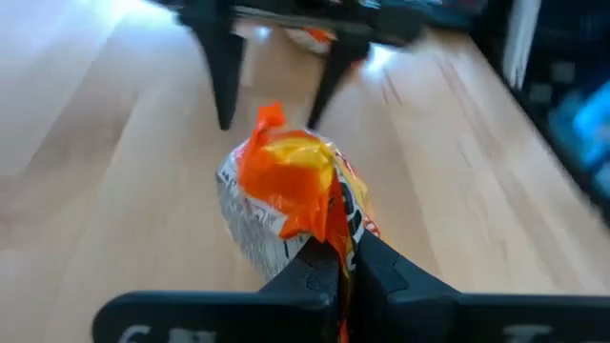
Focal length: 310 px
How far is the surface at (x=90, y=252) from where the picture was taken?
About 0.175 m
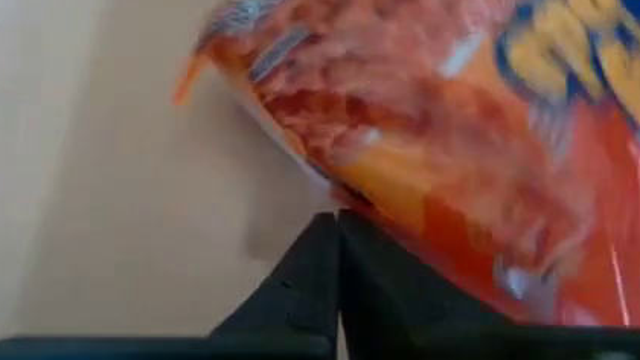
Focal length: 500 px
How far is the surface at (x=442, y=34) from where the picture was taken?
About 0.104 m
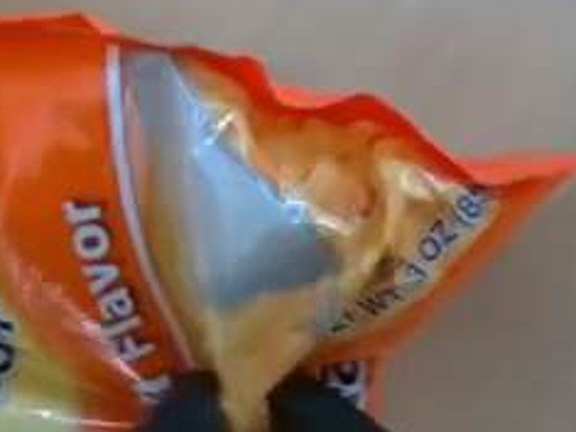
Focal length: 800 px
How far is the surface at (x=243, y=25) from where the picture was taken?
About 0.125 m
